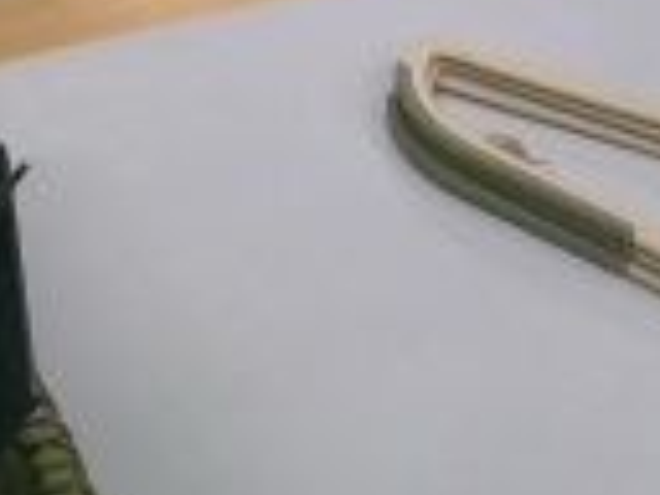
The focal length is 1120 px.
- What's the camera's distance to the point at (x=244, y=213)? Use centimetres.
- 39.3cm
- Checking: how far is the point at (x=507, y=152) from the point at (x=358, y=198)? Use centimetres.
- 6.2cm
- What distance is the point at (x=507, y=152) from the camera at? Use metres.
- 0.417m
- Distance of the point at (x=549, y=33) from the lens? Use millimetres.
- 492mm
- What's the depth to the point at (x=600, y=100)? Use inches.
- 17.1in
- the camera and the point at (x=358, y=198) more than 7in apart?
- yes
